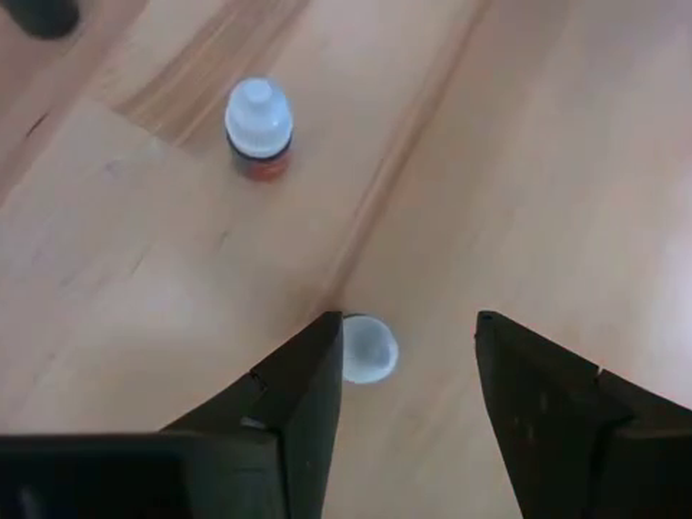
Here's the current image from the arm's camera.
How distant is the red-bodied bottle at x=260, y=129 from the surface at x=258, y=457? About 9.0 centimetres.
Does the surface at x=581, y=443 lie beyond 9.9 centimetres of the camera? No.
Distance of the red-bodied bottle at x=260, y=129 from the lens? About 12.1 centimetres.
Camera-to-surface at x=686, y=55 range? About 19.3 centimetres.
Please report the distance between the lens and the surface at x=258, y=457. About 5.0 centimetres.
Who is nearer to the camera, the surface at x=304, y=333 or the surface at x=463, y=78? The surface at x=304, y=333.
